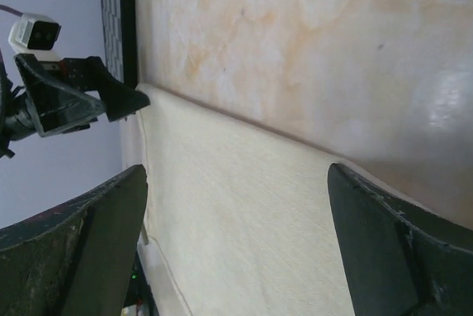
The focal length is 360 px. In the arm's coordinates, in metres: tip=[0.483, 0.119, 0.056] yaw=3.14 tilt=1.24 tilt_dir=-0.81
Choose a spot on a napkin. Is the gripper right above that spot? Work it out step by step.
Napkin: at (228, 211)
Going straight down, the gripper lands at: (313, 162)
Gap right in the image ≈ -0.106 m
Gap up in the image ≈ -0.060 m
Image right, in the arm's axes = (cos(yaw), sin(yaw)) = (cos(3.14), sin(3.14)) = (-1.000, 0.002)
Image up, in the arm's axes = (-sin(yaw), cos(yaw)) = (-0.002, -1.000)
Move = gap right × image right + gap up × image up = -0.106 × (-1.000, 0.002) + (-0.060) × (-0.002, -1.000) = (0.106, 0.060) m
Goal = tip + move = (0.483, 0.119) + (0.106, 0.060) = (0.589, 0.179) m
Length of the move = √(0.106² + 0.060²) = 0.122 m
Lined up (within 0.02 m)? 0.122 ≥ 0.02, so no
